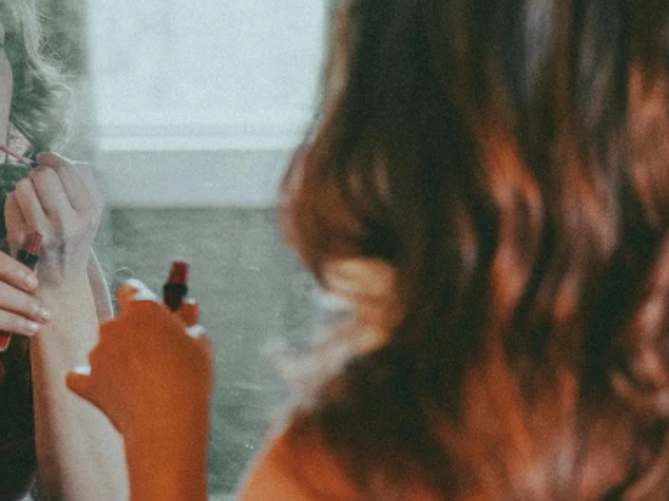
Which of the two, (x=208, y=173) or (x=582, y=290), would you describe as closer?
(x=582, y=290)

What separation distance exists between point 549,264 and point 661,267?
0.21ft

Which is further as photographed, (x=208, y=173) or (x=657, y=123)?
(x=208, y=173)

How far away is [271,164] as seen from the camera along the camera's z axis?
0.95 m

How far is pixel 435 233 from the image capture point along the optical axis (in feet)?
2.09

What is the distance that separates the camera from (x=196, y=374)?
2.55 ft

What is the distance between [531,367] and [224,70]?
420 millimetres

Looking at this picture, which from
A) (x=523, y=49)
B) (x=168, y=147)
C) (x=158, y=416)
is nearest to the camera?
(x=523, y=49)

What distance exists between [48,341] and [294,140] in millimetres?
270

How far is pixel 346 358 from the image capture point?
663 millimetres

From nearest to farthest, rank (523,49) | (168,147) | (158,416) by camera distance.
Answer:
(523,49) → (158,416) → (168,147)

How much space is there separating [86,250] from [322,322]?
0.22 meters

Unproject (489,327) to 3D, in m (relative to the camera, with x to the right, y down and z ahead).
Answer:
(0.09, 0.04, 0.63)

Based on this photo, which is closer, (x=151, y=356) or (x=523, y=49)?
(x=523, y=49)

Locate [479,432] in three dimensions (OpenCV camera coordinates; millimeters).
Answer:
(80, 100, 618)

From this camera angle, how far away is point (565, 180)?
618 millimetres

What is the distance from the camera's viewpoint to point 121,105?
0.89 metres

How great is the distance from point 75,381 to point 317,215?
251mm

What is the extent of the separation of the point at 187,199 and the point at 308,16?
0.63 feet

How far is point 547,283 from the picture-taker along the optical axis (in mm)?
628

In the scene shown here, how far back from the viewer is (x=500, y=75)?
2.03ft

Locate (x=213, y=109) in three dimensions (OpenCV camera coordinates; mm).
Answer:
(-103, -121, 923)

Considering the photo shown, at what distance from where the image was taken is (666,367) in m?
0.64
